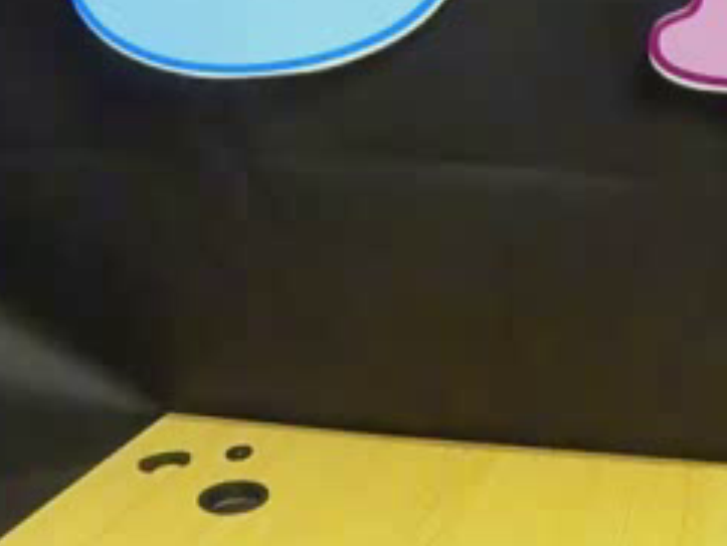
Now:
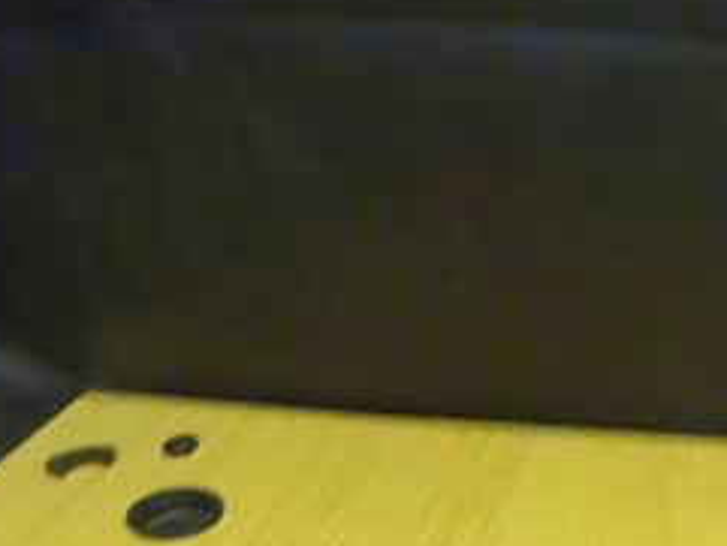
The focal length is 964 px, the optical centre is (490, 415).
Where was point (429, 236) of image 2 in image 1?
[414, 306]
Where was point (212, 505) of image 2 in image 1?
[258, 495]
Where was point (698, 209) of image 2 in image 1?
[598, 288]
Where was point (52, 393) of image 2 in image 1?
[142, 414]
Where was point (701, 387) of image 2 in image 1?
[613, 417]
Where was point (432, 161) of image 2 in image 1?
[414, 254]
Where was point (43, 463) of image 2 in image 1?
[135, 463]
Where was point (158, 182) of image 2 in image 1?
[226, 263]
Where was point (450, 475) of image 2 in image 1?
[432, 479]
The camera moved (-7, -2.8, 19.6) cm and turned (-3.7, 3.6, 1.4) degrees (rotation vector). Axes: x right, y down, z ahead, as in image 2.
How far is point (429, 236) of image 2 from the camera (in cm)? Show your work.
Match in image 1: (414, 306)
Lens distortion: too large to triangulate
Estimated depth ≈ 47.3 cm
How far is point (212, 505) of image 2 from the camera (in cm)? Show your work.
Match in image 1: (258, 495)
Lens distortion: too large to triangulate
Estimated depth ≈ 51.5 cm
